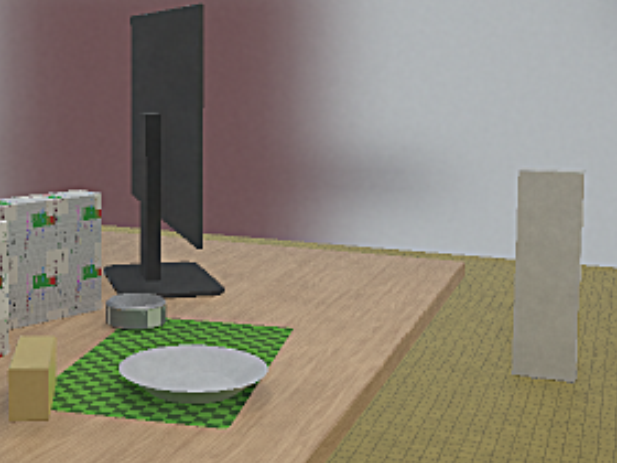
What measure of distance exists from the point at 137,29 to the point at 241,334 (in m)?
0.667

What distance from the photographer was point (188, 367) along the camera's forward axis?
121.5 centimetres

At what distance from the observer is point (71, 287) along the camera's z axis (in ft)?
4.720

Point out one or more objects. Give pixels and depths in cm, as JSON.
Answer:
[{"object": "block", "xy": [31, 380], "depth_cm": 103.2}, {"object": "monitor", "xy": [166, 151], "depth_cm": 157.3}, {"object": "box", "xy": [49, 254], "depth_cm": 140.0}]

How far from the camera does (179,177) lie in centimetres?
148.8

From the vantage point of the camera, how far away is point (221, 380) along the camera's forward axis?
1.183 meters

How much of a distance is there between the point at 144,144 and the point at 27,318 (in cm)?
36.6

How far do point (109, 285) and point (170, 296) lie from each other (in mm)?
134

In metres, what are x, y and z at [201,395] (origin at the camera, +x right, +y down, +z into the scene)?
(-0.115, 0.175, 1.091)

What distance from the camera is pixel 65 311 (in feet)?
4.709

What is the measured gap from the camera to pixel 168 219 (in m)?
1.576

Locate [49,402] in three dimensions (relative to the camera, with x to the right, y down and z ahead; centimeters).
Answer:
(-27.0, 17.9, 105.0)

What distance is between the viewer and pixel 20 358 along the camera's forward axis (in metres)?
1.060

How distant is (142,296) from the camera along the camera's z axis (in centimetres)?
143.0

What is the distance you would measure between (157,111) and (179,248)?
0.402 metres
